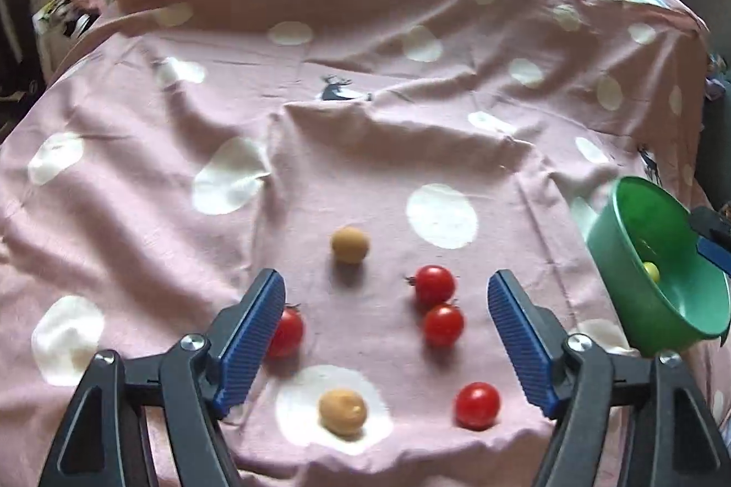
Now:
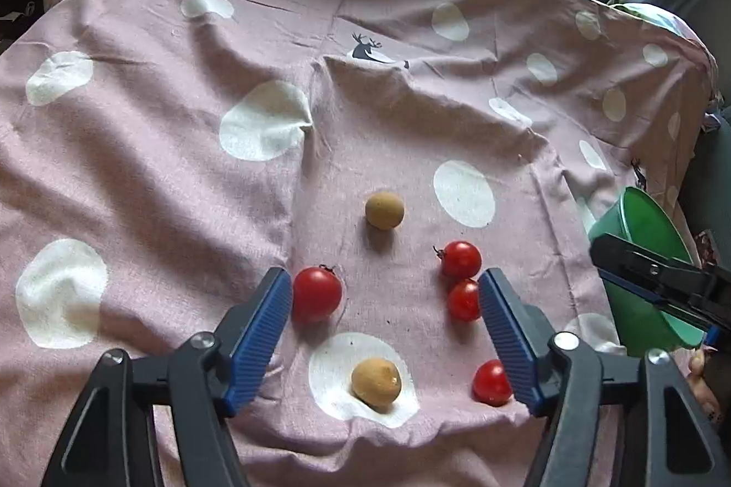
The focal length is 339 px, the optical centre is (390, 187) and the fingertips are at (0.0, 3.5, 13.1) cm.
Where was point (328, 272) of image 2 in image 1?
[289, 310]
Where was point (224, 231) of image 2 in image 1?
[192, 279]
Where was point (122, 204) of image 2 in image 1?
[112, 263]
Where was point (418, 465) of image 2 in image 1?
out of view
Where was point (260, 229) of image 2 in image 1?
[223, 275]
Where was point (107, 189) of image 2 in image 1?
[100, 251]
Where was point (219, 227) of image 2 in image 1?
[189, 276]
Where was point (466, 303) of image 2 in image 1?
[439, 328]
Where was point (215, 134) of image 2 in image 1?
[188, 194]
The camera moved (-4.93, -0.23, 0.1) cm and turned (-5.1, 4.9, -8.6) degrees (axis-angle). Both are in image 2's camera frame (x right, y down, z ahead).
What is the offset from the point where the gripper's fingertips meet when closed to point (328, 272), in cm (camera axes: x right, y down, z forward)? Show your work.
Match in image 1: (289, 310)
Lens distortion: too large to triangulate
Estimated depth: about 18.0 cm
Right of the camera: about -3.4 cm
Down from the camera: about 4.7 cm
Offset = (right, down, depth) - fingertips = (-3.4, 4.7, 18.0) - (0.0, 3.5, 13.1) = (-3.4, 1.2, 4.9) cm
If I closed now, would that point be between the fingertips? no
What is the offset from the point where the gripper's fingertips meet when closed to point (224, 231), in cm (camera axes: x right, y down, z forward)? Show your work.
Match in image 1: (192, 279)
Lens distortion: too large to triangulate
Estimated depth: about 15.6 cm
Right of the camera: about -8.4 cm
Down from the camera: about 2.2 cm
Offset = (right, down, depth) - fingertips = (-8.4, 2.2, 15.6) - (0.0, 3.5, 13.1) = (-8.4, -1.3, 2.5) cm
If I closed now, would that point be between the fingertips? no
